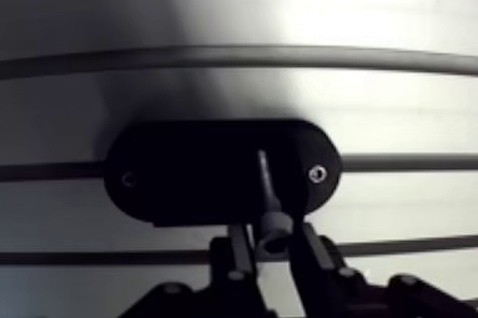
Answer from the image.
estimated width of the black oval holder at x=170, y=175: 4.5 cm.
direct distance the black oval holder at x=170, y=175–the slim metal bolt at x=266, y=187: 4.2 cm.
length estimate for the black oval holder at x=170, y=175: 10.4 cm.
